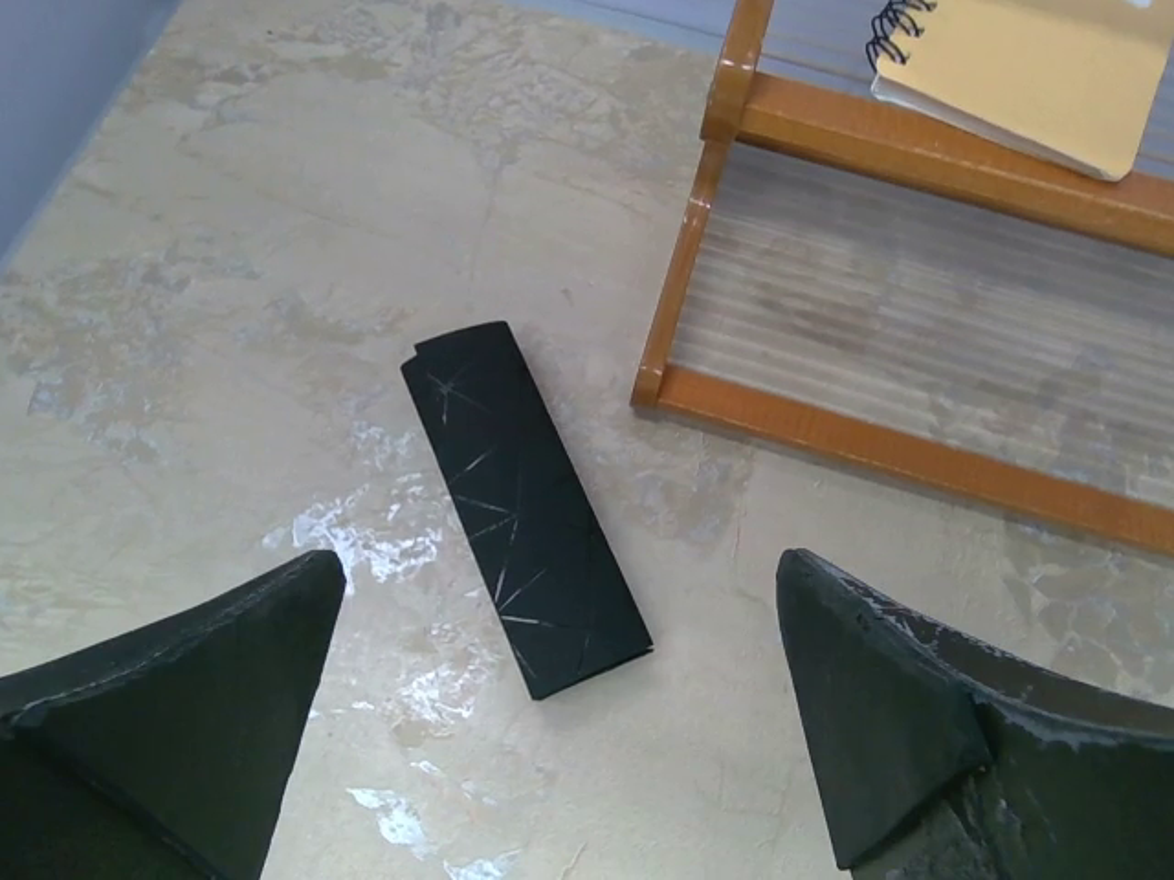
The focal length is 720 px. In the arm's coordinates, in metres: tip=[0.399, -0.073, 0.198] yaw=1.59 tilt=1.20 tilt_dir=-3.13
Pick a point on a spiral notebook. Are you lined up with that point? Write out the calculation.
Spiral notebook: pixel (1046, 55)
Going straight down, the gripper lands at: (559, 640)
Error right in the image ≈ 0.148 m
Error up in the image ≈ 0.162 m
Image right, in the arm's axes = (cos(yaw), sin(yaw)) = (cos(1.59), sin(1.59)) = (-0.019, 1.000)
Image up, in the arm's axes = (-sin(yaw), cos(yaw)) = (-1.000, -0.019)
Move = error right × image right + error up × image up = 0.148 × (-0.019, 1.000) + 0.162 × (-1.000, -0.019) = (-0.165, 0.145) m
New position = tip + move = (0.399, -0.073) + (-0.165, 0.145) = (0.234, 0.072) m
Length of the move = √((-0.165)² + 0.145²) = 0.220 m
Lined up (within 0.02 m)? 0.220 ≥ 0.02, so no
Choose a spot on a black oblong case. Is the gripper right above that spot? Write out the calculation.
Black oblong case: pixel (523, 508)
Going straight down, the gripper lands at: (559, 640)
Error right in the image ≈ -0.016 m
Error up in the image ≈ 0.053 m
Image right, in the arm's axes = (cos(yaw), sin(yaw)) = (cos(1.59), sin(1.59)) = (-0.019, 1.000)
Image up, in the arm's axes = (-sin(yaw), cos(yaw)) = (-1.000, -0.019)
Move = error right × image right + error up × image up = -0.016 × (-0.019, 1.000) + 0.053 × (-1.000, -0.019) = (-0.053, -0.017) m
New position = tip + move = (0.399, -0.073) + (-0.053, -0.017) = (0.346, -0.090) m
Length of the move = √((-0.053)² + (-0.017)²) = 0.056 m
Lined up (within 0.02 m)? 0.056 ≥ 0.02, so no
